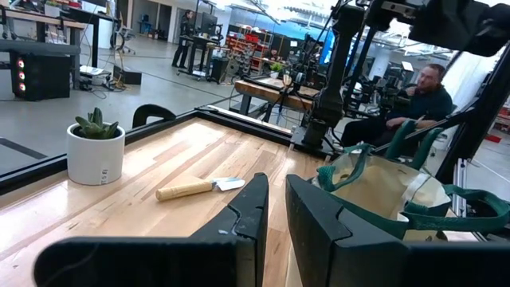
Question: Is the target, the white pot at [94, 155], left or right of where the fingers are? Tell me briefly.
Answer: The white pot at [94, 155]? left.

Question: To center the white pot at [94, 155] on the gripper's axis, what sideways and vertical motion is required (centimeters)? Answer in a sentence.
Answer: You'd move 25.0 cm left and 8.6 cm down.

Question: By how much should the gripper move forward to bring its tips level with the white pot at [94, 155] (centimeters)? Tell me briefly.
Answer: Around 25.2 cm forward.

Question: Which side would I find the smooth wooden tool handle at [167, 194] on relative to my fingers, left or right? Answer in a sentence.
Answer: That's left.

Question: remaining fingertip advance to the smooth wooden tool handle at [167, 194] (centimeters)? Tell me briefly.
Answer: 24.6 cm along the approach axis.

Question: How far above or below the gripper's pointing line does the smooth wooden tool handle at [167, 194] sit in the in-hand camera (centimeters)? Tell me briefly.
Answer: 14.7 cm down in the wrist view.

